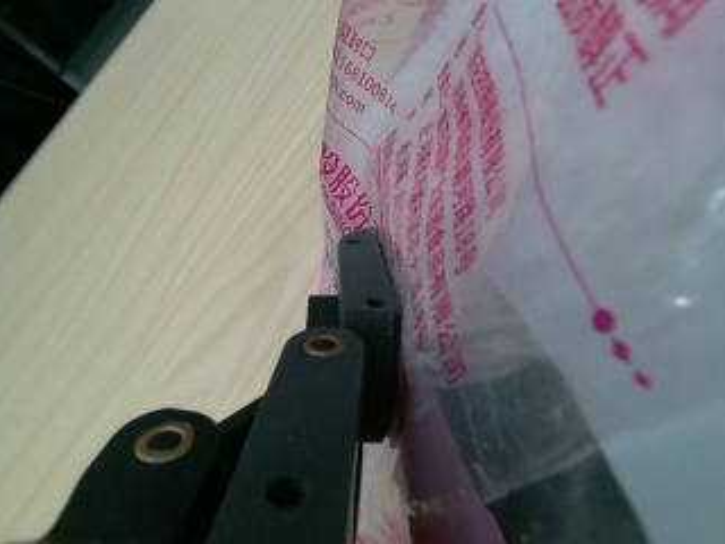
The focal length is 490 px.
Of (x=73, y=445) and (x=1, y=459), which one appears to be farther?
(x=1, y=459)

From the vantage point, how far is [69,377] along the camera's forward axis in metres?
0.24

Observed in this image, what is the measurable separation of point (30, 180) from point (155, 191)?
20.3 centimetres

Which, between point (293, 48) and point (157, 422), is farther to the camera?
point (293, 48)

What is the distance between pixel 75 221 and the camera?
0.32 metres

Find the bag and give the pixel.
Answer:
(606, 171)

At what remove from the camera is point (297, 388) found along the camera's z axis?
6.6 centimetres

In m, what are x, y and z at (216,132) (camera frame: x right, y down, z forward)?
(-0.082, -0.078, 0.272)

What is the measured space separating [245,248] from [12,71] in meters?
1.61

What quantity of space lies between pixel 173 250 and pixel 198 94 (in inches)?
4.69

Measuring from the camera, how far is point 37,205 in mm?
369

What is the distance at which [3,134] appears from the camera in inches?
55.50

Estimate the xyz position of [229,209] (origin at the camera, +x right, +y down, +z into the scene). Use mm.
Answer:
(-63, -30, 233)

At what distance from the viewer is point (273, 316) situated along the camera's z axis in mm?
187

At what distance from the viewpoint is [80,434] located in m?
0.22

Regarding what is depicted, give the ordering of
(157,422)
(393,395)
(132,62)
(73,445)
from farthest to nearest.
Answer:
(132,62) > (73,445) > (393,395) > (157,422)

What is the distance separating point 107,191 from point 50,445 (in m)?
0.16

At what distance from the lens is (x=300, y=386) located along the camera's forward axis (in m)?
0.07
